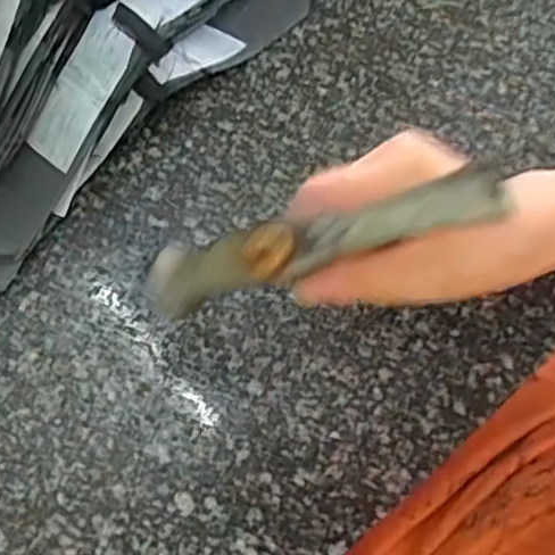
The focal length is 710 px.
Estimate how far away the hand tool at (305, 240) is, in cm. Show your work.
Edge pixels: (146, 290), (505, 187)
Physical size across the line of sight ≈ 13.3 cm
Size in the image = √((505 - 146)² + (290 - 187)²) = 373 px
Distance = focal length × physical size / size in the image = 710 × 13.3 / 373 = 25.3 cm
